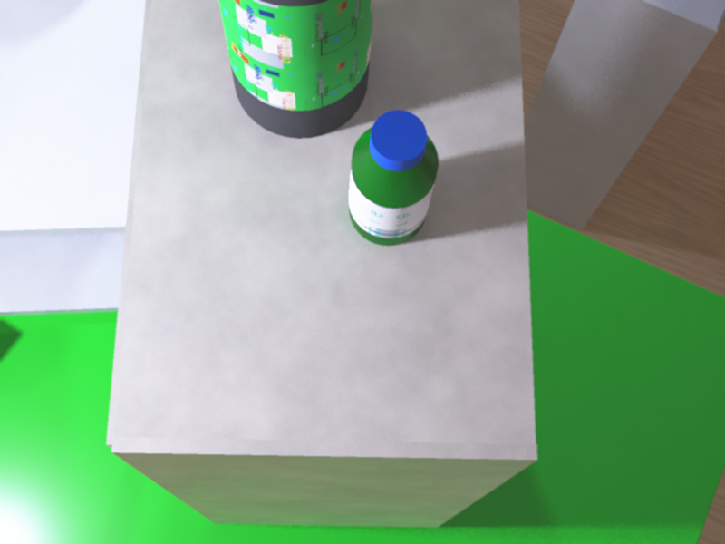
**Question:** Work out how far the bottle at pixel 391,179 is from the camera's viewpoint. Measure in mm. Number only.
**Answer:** 563

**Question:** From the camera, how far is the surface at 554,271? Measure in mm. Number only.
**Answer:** 1255

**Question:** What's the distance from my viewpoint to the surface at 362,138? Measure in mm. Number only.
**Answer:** 578

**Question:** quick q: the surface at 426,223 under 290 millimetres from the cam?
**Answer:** No

